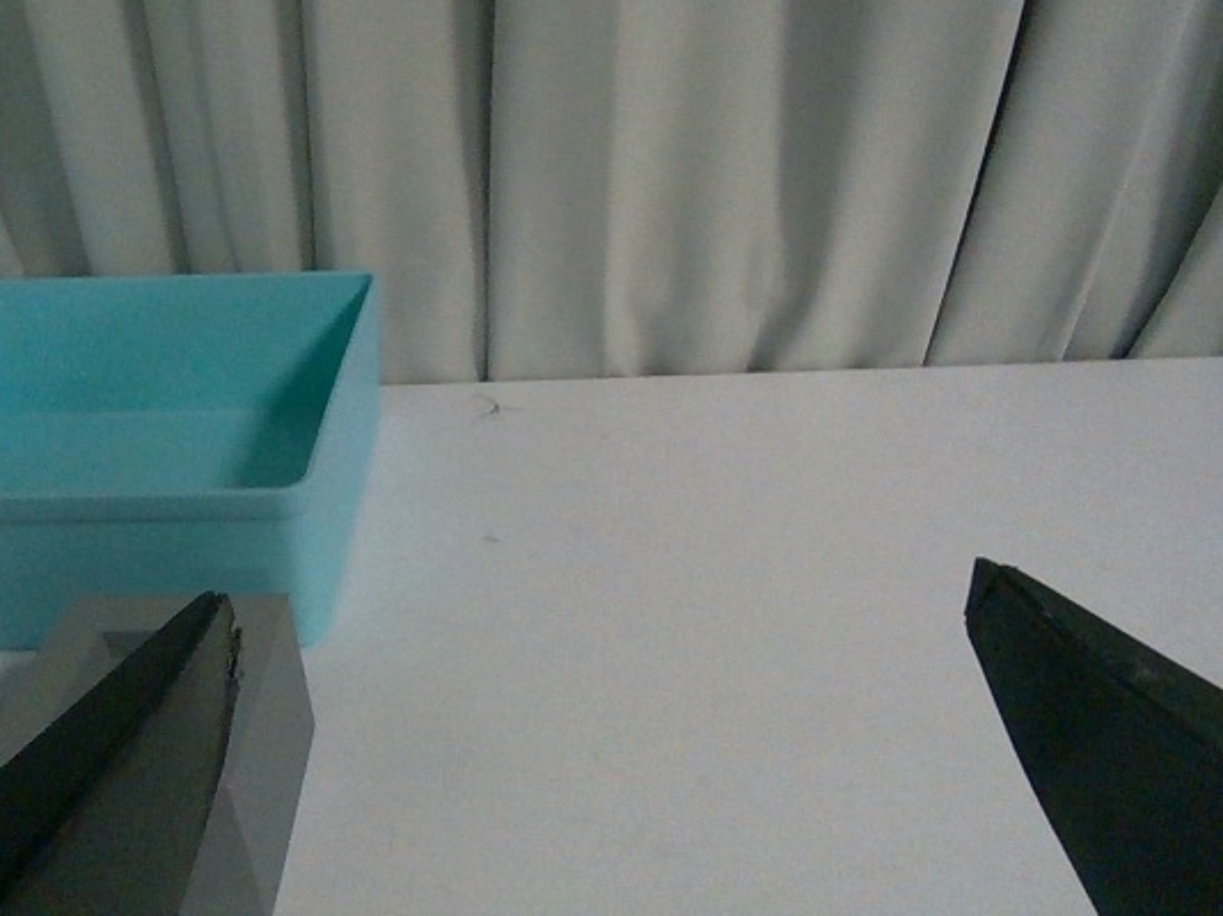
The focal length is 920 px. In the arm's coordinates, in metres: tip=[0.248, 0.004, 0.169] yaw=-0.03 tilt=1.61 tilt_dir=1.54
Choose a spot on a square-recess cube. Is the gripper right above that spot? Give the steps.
Square-recess cube: at (250, 775)
Spot straight below the gripper: below the image
Error right in the image: about -0.097 m
Error up in the image: about 0.138 m
Image right, in the arm's axes = (cos(yaw), sin(yaw)) = (cos(-0.03), sin(-0.03)) = (1.000, -0.030)
Image up, in the arm's axes = (-sin(yaw), cos(yaw)) = (0.030, 1.000)
Move = error right * image right + error up * image up = -0.097 * (1.000, -0.030) + 0.138 * (0.030, 1.000) = (-0.093, 0.141) m
New position = tip + move = (0.248, 0.004) + (-0.093, 0.141) = (0.155, 0.145) m
Length of the move = sqrt((-0.093)^2 + 0.141^2) = 0.169 m
Lined up (within 0.02 m)? 0.169 >= 0.02, so no
